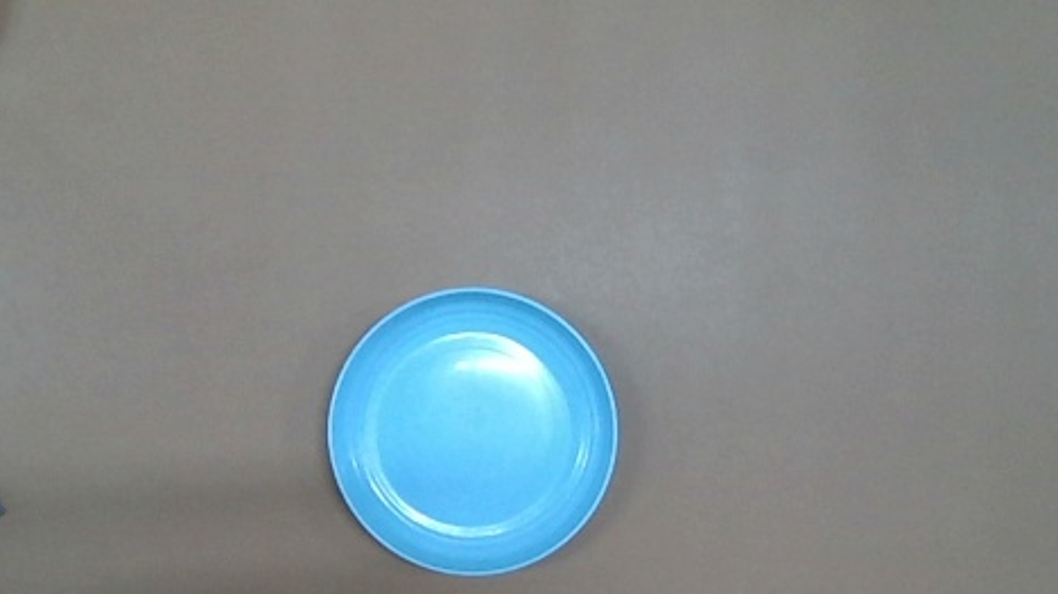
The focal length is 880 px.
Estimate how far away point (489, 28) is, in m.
0.607
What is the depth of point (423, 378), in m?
0.613
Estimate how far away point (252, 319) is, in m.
0.616
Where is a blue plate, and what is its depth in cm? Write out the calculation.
Pixel: (471, 414)
Edges: (328, 432), (616, 432)
Size in the image = 616 - 328 = 288 px
Real size ≈ 19.6 cm
Depth = focal length * real size / size in the image = 880 * 19.6 / 288 = 59.9 cm
